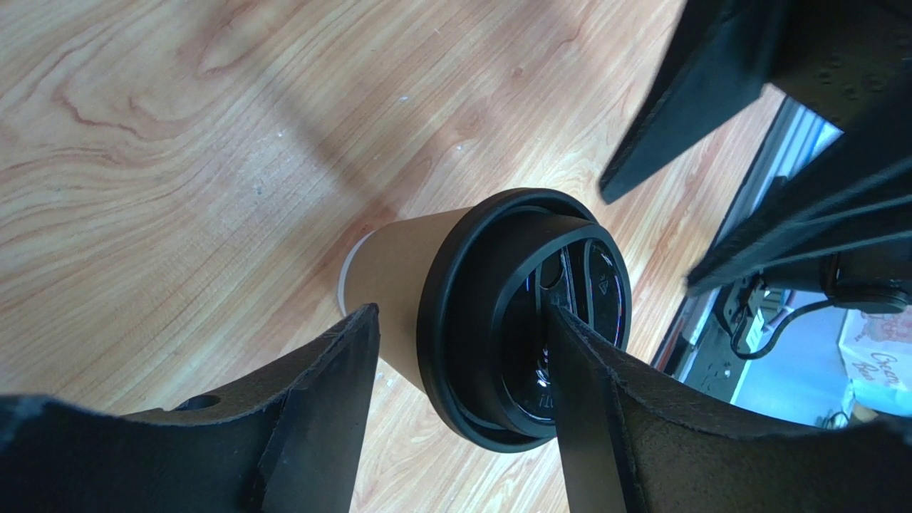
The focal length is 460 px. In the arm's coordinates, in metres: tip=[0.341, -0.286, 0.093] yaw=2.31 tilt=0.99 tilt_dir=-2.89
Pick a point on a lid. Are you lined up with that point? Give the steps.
Lid: at (502, 321)
Spot straight below the gripper: (460, 319)
Offset right in the picture ~ 0.001 m
Offset up in the picture ~ 0.002 m
Picture right, in the arm's axes = (cos(yaw), sin(yaw)) = (cos(2.31), sin(2.31)) = (-0.674, 0.739)
Picture up, in the arm's axes = (-sin(yaw), cos(yaw)) = (-0.739, -0.674)
Move = offset right * picture right + offset up * picture up = 0.001 * (-0.674, 0.739) + 0.002 * (-0.739, -0.674) = (-0.002, -0.001) m
New position = tip + move = (0.341, -0.286) + (-0.002, -0.001) = (0.339, -0.287) m
Length of the move = sqrt((-0.002)**2 + (-0.001)**2) = 0.002 m
Lined up (within 0.02 m)? 0.002 < 0.02, so yes
